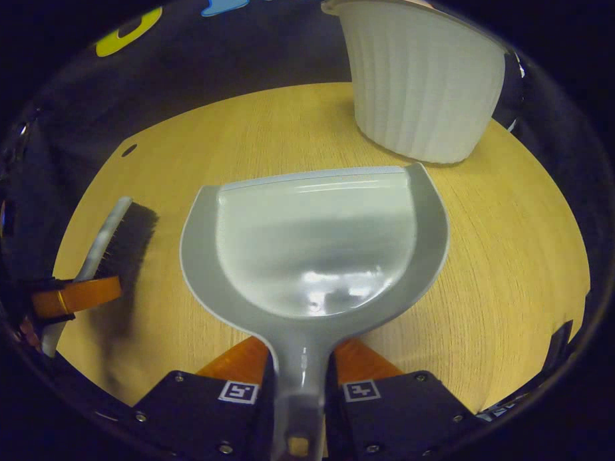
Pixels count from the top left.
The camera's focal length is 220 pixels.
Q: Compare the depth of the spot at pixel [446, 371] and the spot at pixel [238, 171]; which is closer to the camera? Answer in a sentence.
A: The spot at pixel [446, 371] and the spot at pixel [238, 171] differ in depth, and the closer of them is the spot at pixel [446, 371].
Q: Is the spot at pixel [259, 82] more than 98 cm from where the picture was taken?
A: no
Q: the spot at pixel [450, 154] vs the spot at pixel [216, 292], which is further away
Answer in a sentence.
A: Between the spot at pixel [450, 154] and the spot at pixel [216, 292], the more distant from the lens is the spot at pixel [450, 154].
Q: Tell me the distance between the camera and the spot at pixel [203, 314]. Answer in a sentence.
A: The z-distance from the camera to the spot at pixel [203, 314] is 15.8 cm.
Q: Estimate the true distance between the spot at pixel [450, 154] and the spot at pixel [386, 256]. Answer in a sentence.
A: The distance from the spot at pixel [450, 154] to the spot at pixel [386, 256] is 18.0 cm.
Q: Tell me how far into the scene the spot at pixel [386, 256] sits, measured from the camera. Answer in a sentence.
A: The spot at pixel [386, 256] is at a depth of 15.2 cm.
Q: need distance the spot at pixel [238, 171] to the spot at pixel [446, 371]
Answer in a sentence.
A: The direct distance between the spot at pixel [238, 171] and the spot at pixel [446, 371] works out to 32.2 cm.
